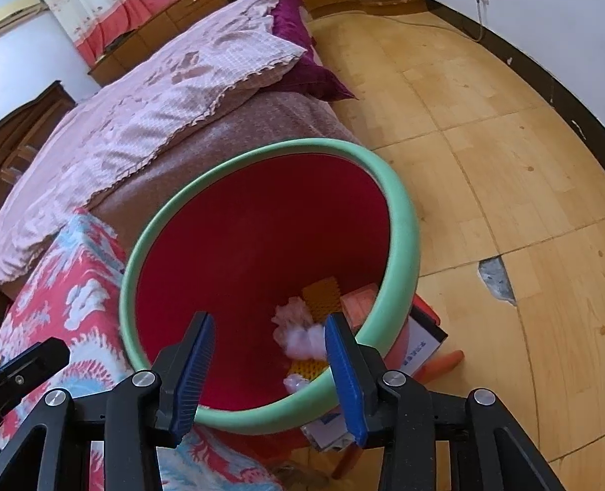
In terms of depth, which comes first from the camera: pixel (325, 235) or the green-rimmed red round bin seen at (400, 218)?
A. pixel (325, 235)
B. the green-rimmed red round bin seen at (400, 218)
B
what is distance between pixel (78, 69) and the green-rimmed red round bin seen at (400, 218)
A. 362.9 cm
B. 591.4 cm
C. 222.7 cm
A
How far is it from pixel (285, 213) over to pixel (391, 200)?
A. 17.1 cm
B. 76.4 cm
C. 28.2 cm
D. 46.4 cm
A
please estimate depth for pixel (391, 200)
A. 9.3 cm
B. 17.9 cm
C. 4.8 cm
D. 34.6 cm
B
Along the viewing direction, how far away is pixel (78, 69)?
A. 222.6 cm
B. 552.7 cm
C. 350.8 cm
A
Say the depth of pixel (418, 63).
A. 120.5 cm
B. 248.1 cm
A
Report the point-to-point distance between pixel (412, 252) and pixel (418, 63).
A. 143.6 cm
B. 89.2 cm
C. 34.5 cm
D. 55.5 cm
A
